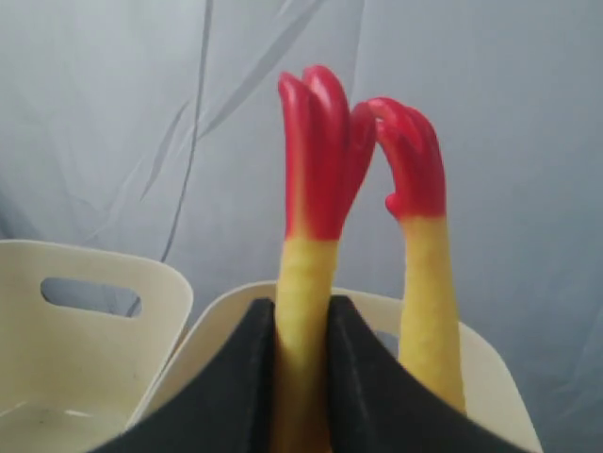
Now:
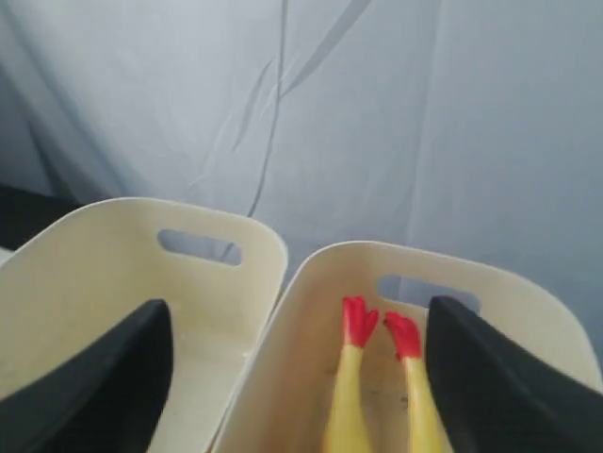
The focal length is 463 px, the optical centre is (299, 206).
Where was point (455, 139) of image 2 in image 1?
[371, 183]
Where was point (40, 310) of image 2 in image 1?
out of view
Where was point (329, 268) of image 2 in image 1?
[242, 314]
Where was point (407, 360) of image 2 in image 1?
hidden
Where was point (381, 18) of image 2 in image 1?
[297, 62]
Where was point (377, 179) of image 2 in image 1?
hidden
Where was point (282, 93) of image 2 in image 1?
[196, 135]
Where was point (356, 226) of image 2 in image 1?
[275, 276]
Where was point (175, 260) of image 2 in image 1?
[61, 314]
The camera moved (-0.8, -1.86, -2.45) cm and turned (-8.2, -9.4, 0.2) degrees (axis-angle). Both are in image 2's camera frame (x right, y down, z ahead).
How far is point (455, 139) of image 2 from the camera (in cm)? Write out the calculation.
In image 1: (371, 183)
Lens distortion: small
Corrected for the turn = (371, 183) rotated by (8.2, 9.4, -0.2) degrees = (454, 113)
Disparity in y = 113 − 139 = -26 px
Pixels from centre = 113 − 206 = -93 px
Depth = (focal length × move down − pixels from centre × move ahead) ÷ disparity = (463 × (-1.86) − (-93) × (-2.45)) ÷ (-26) = (-861.18 − 227.85) ÷ (-26) = -1089.03 ÷ (-26) = 41.9 cm
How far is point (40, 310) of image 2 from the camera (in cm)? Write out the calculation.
In image 1: out of view, so can't triangulate
Estimated depth ≈ 33.3 cm
